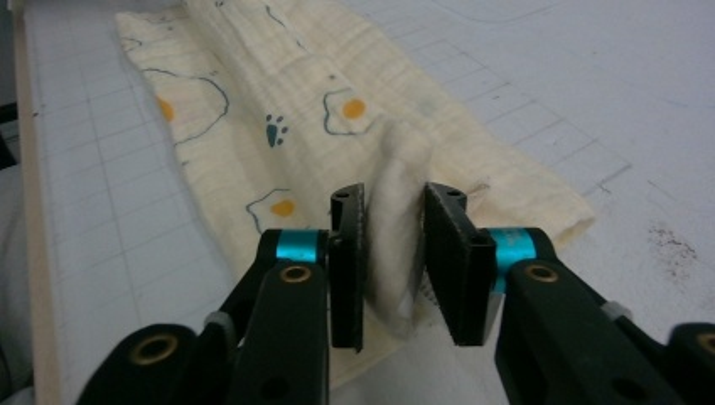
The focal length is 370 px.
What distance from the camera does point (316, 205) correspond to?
0.132 m

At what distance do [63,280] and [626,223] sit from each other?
0.224 metres

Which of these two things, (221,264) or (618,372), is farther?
(221,264)

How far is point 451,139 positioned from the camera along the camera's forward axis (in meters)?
0.179

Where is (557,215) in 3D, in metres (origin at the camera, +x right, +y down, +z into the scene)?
(0.078, 0.005, 0.142)

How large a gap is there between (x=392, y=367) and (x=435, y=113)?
127 mm

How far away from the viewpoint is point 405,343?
0.122 m

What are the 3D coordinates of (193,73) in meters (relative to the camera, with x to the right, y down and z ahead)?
(-0.101, -0.079, 0.224)

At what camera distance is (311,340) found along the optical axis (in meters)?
0.053

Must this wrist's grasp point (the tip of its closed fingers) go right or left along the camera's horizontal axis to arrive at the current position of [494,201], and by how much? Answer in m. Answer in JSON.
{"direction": "right", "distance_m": 0.047}

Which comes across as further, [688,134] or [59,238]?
[688,134]

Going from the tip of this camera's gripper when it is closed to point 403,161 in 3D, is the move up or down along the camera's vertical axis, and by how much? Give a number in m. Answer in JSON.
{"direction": "up", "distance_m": 0.019}

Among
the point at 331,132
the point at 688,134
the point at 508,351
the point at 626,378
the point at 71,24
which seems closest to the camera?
the point at 626,378

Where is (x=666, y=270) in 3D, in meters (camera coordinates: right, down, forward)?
(0.116, 0.026, 0.136)

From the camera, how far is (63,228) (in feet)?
0.503

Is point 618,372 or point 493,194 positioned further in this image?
point 493,194

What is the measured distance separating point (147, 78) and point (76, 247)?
4.67 inches

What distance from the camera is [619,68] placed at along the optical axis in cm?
22.1

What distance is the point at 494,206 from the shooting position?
0.145m

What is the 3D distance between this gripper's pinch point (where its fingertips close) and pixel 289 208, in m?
0.051

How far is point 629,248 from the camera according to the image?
14.3 cm

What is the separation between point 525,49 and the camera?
9.28 inches

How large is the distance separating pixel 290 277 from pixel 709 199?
18.7 cm

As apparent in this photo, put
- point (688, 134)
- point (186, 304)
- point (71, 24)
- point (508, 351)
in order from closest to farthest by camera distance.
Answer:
point (508, 351) → point (186, 304) → point (688, 134) → point (71, 24)

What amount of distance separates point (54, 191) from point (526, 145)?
8.78 inches

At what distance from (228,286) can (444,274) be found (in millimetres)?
86

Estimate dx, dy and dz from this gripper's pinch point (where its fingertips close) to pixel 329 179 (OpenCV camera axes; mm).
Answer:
(-19, -15, 23)
